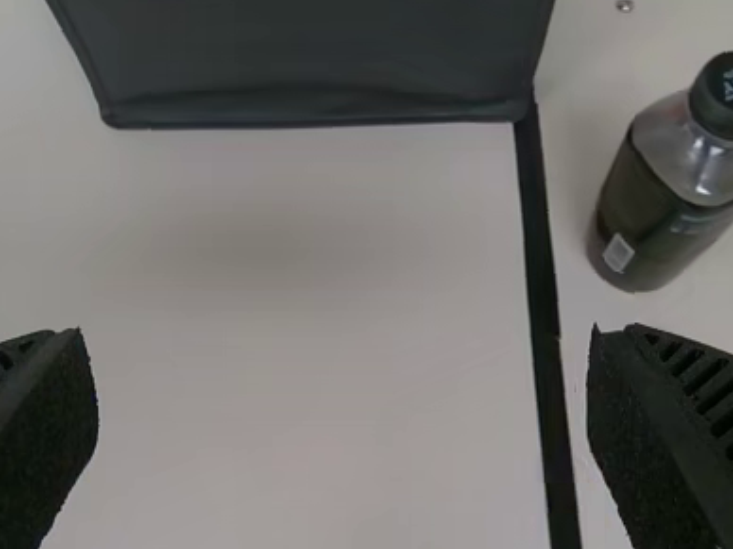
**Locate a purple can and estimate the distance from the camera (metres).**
Can't see any purple can.

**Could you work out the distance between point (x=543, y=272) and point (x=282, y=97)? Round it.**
About 0.21 metres.

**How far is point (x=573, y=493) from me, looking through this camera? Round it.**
About 0.41 metres.

